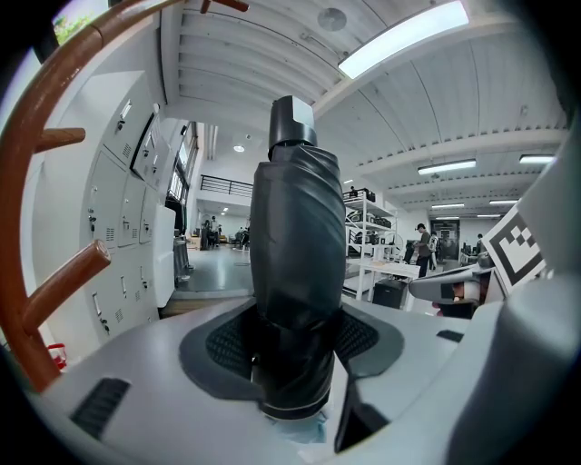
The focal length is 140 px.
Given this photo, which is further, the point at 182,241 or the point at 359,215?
the point at 359,215

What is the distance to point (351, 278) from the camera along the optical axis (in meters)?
3.188

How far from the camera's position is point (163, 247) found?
1.121 meters

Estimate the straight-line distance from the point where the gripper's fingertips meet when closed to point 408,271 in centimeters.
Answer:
181.7

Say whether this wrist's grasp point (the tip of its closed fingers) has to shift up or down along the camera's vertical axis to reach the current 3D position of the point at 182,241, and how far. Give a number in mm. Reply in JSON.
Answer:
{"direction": "down", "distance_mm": 83}

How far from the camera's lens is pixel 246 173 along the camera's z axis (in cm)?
598.7

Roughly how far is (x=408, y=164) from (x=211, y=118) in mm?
3961

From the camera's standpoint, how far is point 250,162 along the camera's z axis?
19.712ft

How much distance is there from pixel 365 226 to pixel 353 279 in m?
1.529

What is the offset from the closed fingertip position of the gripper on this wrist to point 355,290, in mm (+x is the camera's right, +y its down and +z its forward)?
(1249, 1071, 2320)

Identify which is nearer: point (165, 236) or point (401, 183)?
point (165, 236)

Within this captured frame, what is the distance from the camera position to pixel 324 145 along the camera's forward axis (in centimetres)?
236.9

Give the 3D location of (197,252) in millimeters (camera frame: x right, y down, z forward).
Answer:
(-2860, 615, 3701)

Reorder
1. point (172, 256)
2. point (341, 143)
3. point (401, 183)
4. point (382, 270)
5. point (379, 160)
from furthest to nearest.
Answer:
point (401, 183) → point (379, 160) → point (341, 143) → point (382, 270) → point (172, 256)

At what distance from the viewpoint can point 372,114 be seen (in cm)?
145.5

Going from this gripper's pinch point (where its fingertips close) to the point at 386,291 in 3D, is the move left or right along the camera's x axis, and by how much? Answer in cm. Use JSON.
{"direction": "right", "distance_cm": 135.8}

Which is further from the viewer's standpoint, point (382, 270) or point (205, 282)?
point (205, 282)

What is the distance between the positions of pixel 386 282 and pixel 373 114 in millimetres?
2524

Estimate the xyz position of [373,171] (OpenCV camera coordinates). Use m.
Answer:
(1.909, -1.431, 2.748)

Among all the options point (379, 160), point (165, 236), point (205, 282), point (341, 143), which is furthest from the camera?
point (379, 160)

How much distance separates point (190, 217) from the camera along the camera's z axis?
446.8cm

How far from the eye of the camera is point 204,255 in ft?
11.643

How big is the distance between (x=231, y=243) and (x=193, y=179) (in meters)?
3.135

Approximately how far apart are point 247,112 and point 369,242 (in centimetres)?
310.8

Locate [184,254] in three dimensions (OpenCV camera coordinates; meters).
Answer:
(-1.883, 0.389, 2.062)

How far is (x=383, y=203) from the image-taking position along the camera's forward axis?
12.627ft

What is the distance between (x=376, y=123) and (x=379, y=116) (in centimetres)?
14.3
